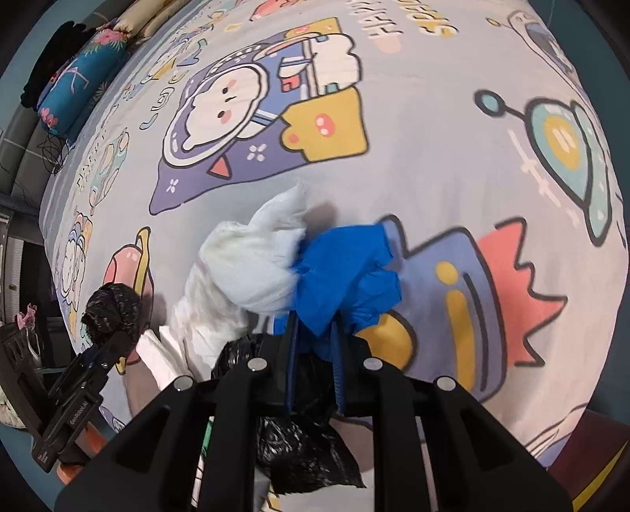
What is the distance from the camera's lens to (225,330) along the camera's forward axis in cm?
15.2

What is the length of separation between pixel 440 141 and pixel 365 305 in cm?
12.5

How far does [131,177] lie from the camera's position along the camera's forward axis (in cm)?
26.9

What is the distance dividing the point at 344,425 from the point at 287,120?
0.239m

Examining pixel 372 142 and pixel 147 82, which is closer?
pixel 372 142

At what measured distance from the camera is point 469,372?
0.370ft

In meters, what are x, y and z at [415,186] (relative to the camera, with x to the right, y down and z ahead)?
(0.065, -0.045, 0.143)

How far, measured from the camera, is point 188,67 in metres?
0.288

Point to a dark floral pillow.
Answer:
(78, 83)

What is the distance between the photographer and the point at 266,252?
0.135 meters

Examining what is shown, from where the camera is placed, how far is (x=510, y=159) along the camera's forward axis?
120 millimetres

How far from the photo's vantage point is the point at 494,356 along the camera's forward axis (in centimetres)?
10.9

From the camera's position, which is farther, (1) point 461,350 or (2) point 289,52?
(2) point 289,52

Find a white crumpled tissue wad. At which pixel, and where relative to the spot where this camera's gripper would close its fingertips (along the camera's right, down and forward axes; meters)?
[243, 268], offset (-0.042, -0.029, 0.006)

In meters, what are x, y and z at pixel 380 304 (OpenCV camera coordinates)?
(0.033, 0.024, 0.117)

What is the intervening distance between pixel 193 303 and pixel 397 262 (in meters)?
0.142

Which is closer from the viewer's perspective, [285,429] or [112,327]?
[285,429]

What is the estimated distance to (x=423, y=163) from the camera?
0.470ft

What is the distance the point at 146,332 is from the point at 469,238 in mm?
250
